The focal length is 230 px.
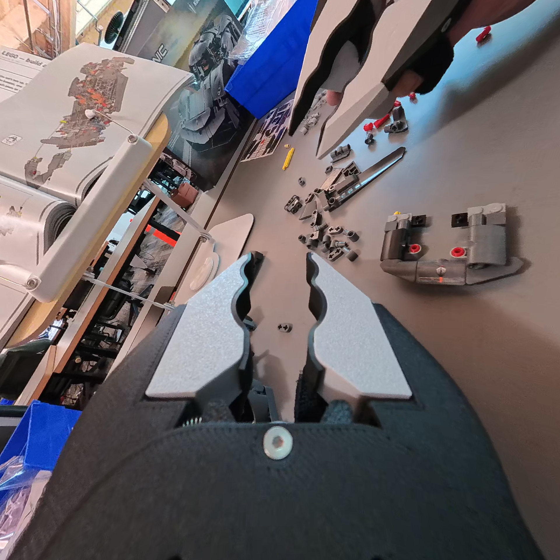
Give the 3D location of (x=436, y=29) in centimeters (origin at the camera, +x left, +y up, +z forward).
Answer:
(-8.8, 14.0, 13.2)

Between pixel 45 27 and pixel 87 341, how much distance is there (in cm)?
574.2

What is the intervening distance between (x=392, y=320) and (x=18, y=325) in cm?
34.6

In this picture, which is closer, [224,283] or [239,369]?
[239,369]

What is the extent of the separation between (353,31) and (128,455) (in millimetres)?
262

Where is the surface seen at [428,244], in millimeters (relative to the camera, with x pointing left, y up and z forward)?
(-103, 25, 163)

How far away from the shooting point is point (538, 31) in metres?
0.18

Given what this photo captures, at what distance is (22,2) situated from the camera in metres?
3.79

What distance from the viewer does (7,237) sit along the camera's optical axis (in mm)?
240

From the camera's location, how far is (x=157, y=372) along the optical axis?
0.07m

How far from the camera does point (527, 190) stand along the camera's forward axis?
13.7cm

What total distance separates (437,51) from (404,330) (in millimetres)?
185

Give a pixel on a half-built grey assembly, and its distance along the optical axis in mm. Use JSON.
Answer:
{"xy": [442, 271], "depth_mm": 136}

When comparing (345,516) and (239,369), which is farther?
(239,369)

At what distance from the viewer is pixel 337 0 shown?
161mm

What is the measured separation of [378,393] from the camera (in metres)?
0.06

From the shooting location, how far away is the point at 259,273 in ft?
0.96

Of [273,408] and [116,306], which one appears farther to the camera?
[116,306]
